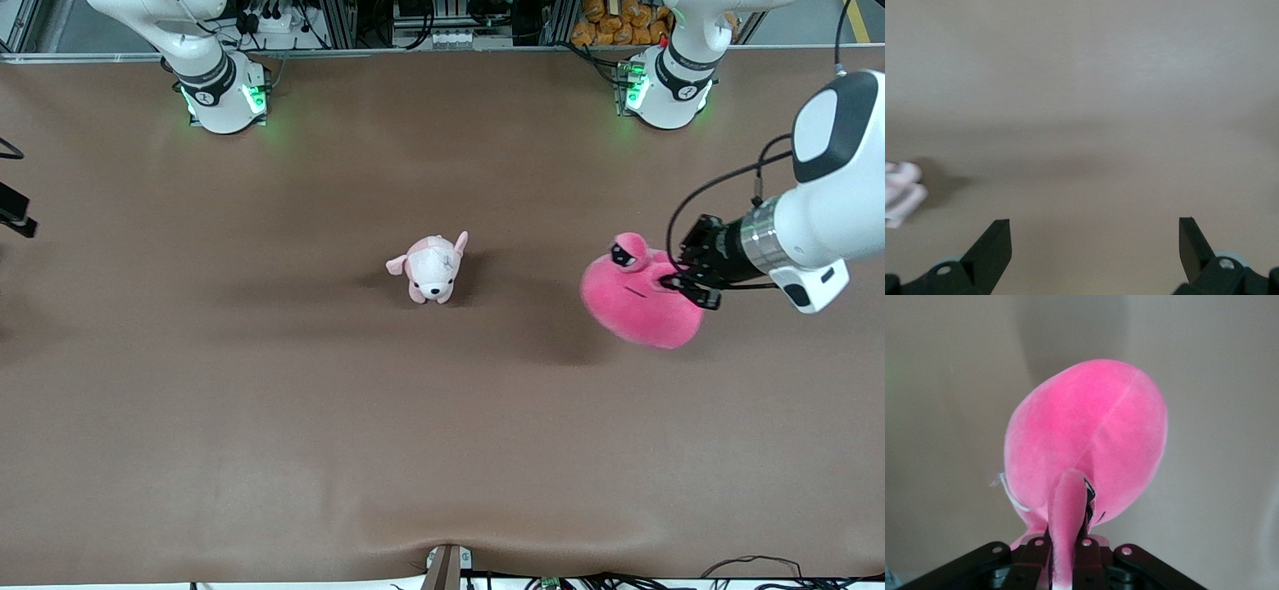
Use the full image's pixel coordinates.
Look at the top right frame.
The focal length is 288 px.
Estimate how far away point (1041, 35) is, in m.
0.612
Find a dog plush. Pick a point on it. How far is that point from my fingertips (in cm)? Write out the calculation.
Where the fingertips would meet: pixel (1095, 222), depth ≈ 16.4 cm
Dog plush: pixel (898, 191), depth ≈ 58.5 cm
Forward = object depth - fingertip depth = 58.5 - 16.4 = 42.1 cm
Right of the fingertips ≈ -43.3 cm
Down from the fingertips ≈ 9.0 cm
Distance = √(forward² + right² + down²) = √(42.1² + (-43.3)² + 9.0²) = 61.1 cm
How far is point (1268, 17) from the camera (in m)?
0.596
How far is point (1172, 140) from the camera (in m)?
0.630
